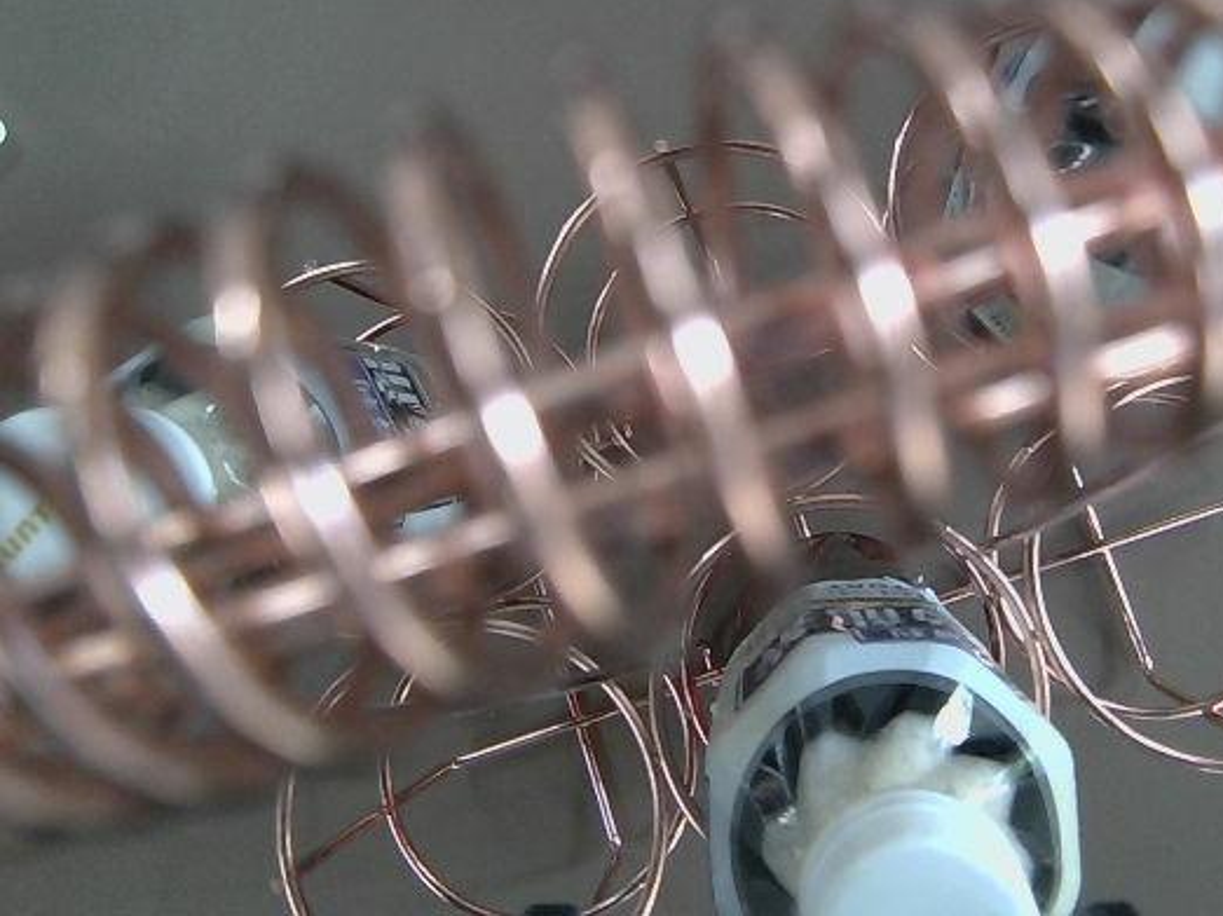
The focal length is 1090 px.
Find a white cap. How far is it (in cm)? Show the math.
Position in the image: (907, 851)
Opposite edges: (809, 852), (1020, 852)
Apparent size = 1020 - 809 = 211 px
True size ≈ 2.9 cm
Depth = focal length · true size / apparent size = 1090 · 2.9 / 211 = 15.0 cm
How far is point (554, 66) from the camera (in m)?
0.378
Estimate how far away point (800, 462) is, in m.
0.170
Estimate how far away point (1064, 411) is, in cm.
17.2
